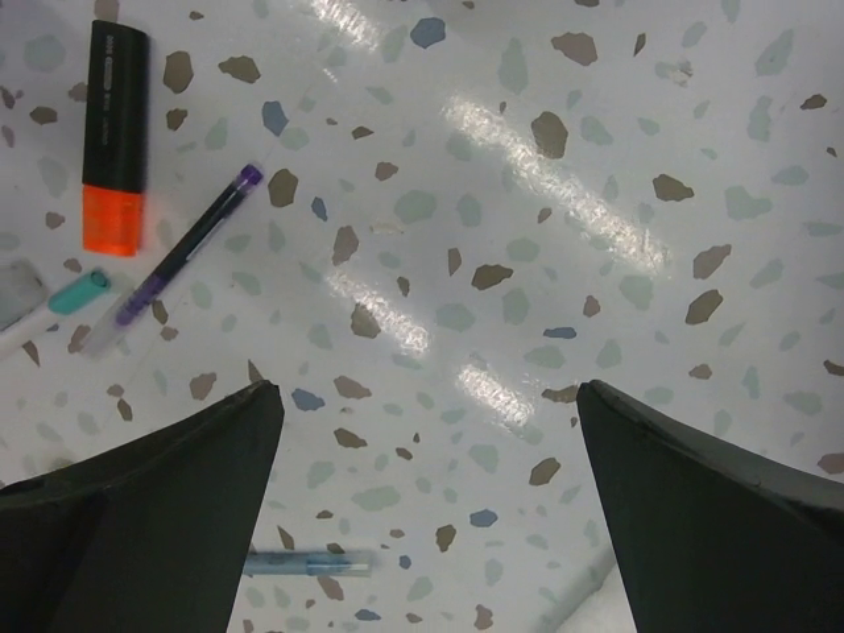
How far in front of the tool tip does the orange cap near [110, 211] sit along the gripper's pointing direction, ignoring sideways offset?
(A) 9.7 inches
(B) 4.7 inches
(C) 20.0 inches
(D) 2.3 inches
(B) 4.7 inches

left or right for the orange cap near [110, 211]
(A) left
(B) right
(A) left

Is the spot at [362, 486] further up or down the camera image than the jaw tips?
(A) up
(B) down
(B) down

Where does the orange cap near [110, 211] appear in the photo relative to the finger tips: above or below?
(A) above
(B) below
(A) above

